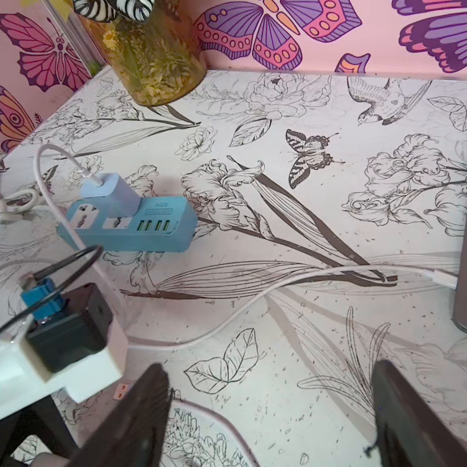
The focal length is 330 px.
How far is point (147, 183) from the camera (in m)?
0.443
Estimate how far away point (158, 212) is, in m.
0.359
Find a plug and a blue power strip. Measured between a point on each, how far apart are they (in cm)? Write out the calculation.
Plug: at (111, 196), depth: about 33.8 cm
Blue power strip: at (157, 228), depth: about 34.6 cm
Gap across the image: about 5.4 cm
Depth gap = 34.6 - 33.8 = 0.8 cm
Total distance = sqrt(gap across the image^2 + depth gap^2) = sqrt(5.4^2 + 0.8^2) = 5.5 cm
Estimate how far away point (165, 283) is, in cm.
33.9
